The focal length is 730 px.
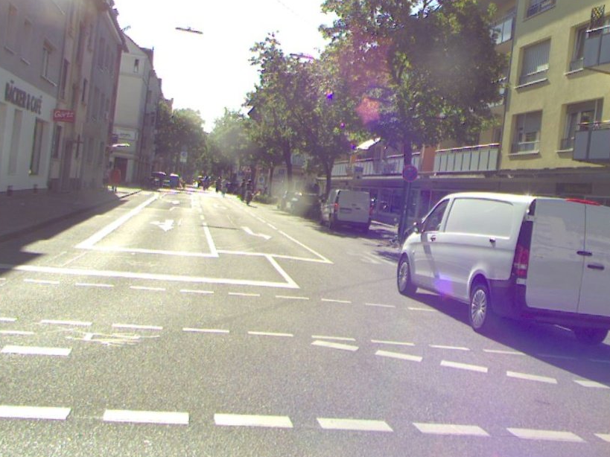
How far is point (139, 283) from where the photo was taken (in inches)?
449

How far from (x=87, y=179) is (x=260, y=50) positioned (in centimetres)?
1943

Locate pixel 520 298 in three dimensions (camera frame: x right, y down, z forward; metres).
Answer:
(2.64, 0.82, 8.76)

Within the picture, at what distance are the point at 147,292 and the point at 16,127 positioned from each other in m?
17.3

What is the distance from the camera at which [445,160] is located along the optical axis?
37.7 metres

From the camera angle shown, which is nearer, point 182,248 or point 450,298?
point 450,298

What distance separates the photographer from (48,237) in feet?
59.8

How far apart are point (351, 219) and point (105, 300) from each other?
24721 mm

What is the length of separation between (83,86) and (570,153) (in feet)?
82.9

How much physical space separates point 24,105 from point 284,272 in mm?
14914

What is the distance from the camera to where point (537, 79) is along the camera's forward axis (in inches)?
1124

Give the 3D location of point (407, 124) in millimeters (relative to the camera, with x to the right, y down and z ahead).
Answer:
(3715, -3606, 26151)

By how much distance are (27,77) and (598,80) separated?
756 inches

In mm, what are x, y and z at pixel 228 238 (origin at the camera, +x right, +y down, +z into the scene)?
(-2227, 271, 22075)

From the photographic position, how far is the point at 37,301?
9202mm

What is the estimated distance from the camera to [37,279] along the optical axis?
11005 mm

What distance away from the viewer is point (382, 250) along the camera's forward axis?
84.2ft

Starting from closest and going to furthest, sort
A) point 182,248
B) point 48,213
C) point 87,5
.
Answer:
point 182,248, point 48,213, point 87,5

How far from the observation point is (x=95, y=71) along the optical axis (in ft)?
138

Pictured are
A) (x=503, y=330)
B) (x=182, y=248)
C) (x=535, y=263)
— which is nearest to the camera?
(x=535, y=263)

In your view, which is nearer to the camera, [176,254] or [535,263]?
[535,263]

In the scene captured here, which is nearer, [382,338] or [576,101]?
[382,338]

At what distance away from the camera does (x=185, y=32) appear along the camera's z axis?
3814 centimetres
